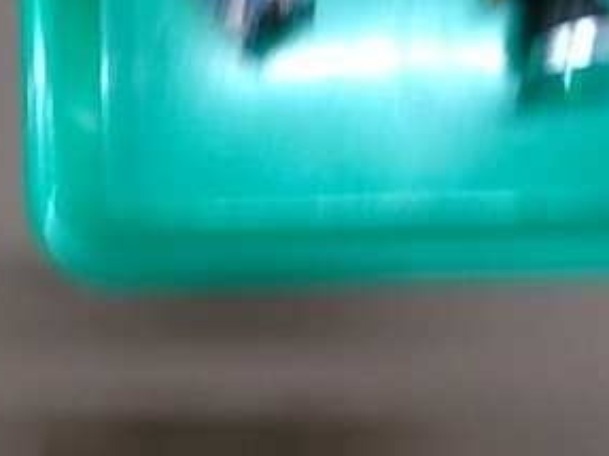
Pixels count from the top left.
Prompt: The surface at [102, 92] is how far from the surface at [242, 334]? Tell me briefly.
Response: Around 3.8 in.

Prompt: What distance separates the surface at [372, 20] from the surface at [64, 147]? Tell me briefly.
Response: ~4.4 in

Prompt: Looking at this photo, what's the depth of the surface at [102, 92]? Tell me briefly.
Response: About 10.9 in.

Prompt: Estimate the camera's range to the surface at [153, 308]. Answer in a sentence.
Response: Its depth is about 11.3 in.

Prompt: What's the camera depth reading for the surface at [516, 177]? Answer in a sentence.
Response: That's 11.0 in.

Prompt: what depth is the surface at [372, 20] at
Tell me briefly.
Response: 10.9 in, roughly.

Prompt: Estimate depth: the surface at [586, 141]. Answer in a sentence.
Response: The surface at [586, 141] sits about 10.9 in away.

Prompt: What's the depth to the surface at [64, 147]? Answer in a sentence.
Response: I'd estimate 10.3 in.

